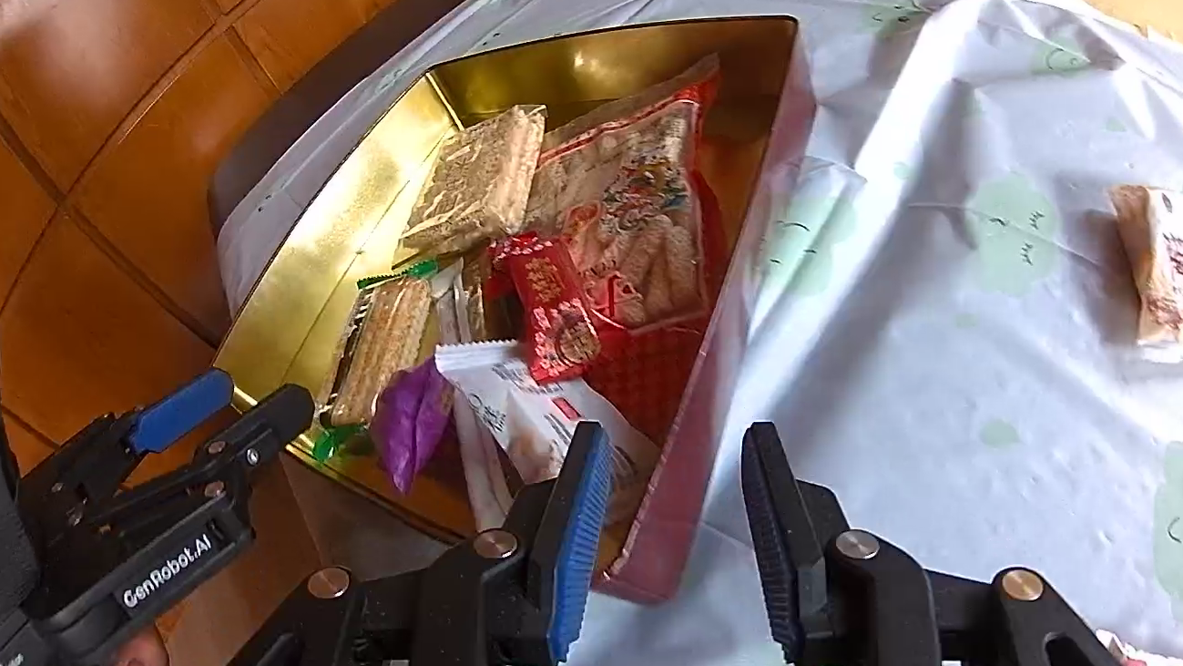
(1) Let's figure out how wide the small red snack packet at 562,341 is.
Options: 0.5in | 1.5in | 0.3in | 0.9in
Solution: 0.9in
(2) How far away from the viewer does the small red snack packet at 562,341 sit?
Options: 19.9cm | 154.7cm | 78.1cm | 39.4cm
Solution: 19.9cm
